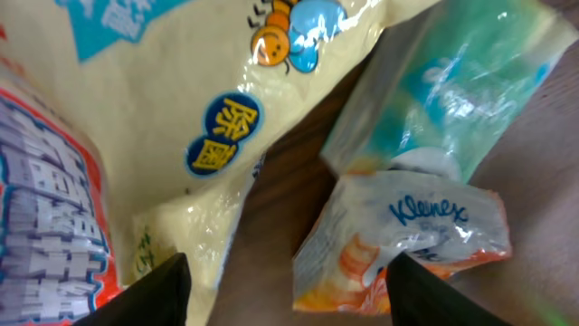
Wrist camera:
Of pixel column 73, row 313 and pixel column 179, row 166, which has the smaller depth?
1) pixel column 179, row 166
2) pixel column 73, row 313
1

What is the Euclidean distance between pixel column 365, row 16 and pixel column 390, row 47?
1) 0.070 metres
2) 0.039 metres
2

Estimate how far from the lens pixel column 128, row 239 is.
1) 0.045 metres
2) 0.026 metres
3) 0.078 metres
3

Need depth of pixel column 37, row 155 from the camera.
1) 0.070 metres
2) 0.032 metres
3) 0.015 metres
1

What distance separates pixel column 365, row 16 from the camera?
1) 0.198 metres
2) 0.356 metres
3) 0.061 metres
4) 0.110 metres
3

